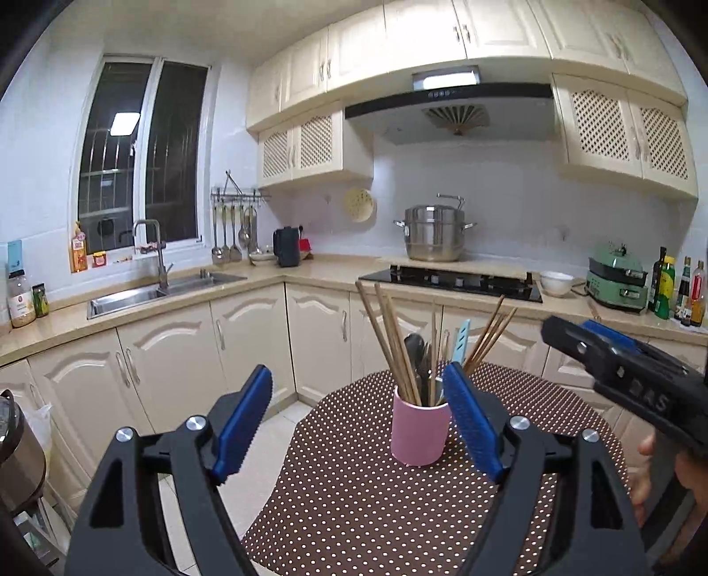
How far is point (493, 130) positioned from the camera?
3.574 ft

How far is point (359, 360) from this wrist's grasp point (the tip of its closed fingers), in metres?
1.114

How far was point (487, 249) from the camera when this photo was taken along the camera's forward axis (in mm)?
1316

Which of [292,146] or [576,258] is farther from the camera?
[292,146]

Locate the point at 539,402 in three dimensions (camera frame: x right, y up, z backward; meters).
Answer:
(0.366, -0.212, -0.425)

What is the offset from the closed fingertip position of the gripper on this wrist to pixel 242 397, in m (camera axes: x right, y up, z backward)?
(-0.042, -0.003, 0.041)

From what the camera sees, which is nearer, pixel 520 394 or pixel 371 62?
pixel 520 394

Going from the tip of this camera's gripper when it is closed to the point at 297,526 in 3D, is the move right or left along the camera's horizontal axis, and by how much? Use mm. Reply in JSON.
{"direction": "left", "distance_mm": 69}

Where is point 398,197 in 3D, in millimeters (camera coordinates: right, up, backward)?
(257, 593, -1548)

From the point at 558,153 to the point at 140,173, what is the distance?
90.89 inches

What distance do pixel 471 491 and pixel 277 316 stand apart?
4.098 feet

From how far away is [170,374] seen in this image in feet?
2.903

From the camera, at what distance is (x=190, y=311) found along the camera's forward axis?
0.965m

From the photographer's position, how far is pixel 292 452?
35.9 cm

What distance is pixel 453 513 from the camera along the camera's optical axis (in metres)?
0.239

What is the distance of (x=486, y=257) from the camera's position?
1330mm

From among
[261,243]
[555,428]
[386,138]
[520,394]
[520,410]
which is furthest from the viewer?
[261,243]

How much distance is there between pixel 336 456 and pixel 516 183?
4.667 feet

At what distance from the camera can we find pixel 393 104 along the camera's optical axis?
93.0 cm

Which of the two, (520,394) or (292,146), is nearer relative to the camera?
(520,394)

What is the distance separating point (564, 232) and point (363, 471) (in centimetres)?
138.8

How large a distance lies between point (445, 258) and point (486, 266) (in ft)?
0.618

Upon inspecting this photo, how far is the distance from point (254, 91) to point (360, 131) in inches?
36.04

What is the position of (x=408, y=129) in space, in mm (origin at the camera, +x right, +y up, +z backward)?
(278, 888, -1240)

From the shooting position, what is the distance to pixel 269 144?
1627 mm

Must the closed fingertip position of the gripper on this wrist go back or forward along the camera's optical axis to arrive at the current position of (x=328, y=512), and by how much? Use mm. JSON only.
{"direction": "forward", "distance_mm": 124}

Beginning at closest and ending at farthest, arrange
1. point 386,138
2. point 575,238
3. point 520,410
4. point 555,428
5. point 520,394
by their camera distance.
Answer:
point 555,428 → point 520,410 → point 520,394 → point 575,238 → point 386,138
